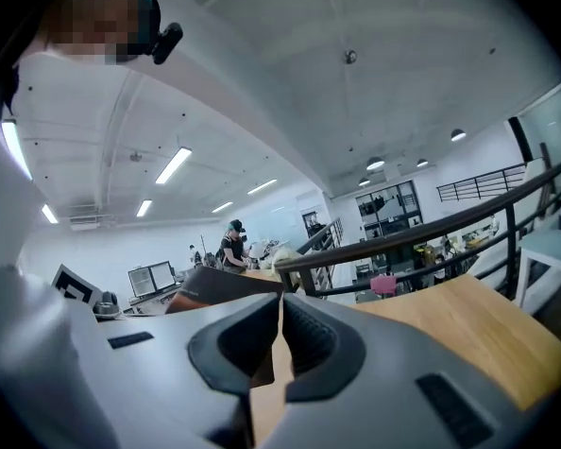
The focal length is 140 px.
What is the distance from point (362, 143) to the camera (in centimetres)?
385.2

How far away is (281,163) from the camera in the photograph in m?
4.771

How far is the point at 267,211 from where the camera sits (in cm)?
574.6

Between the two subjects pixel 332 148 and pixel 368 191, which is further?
pixel 368 191

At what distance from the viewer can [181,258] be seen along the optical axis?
15.193ft

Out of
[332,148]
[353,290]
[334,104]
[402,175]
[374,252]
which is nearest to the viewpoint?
[374,252]

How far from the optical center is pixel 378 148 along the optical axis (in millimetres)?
4250

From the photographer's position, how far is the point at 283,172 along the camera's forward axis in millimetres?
5418

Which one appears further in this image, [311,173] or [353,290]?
[311,173]

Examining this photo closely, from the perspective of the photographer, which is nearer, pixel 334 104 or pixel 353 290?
pixel 353 290

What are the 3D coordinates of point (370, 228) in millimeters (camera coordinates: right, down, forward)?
(3878, 165, 5500)

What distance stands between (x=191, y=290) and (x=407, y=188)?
7.482 metres

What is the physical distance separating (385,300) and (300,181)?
5.266 meters

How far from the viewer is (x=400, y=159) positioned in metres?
4.848

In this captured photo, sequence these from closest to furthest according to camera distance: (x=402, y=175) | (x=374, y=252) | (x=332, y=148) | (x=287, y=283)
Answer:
(x=374, y=252) → (x=287, y=283) → (x=332, y=148) → (x=402, y=175)

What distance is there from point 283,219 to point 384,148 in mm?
4826

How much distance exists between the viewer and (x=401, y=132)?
330.9cm

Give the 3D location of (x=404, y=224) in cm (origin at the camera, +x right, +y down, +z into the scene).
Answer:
(534.4, 0.3, 495.2)

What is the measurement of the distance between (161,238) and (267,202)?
169.44 inches

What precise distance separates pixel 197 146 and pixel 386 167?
737.5 centimetres

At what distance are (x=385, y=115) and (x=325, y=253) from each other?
4309 millimetres

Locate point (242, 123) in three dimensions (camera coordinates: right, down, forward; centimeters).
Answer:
(-33.3, -87.6, 105.8)

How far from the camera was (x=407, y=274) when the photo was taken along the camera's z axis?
575 mm
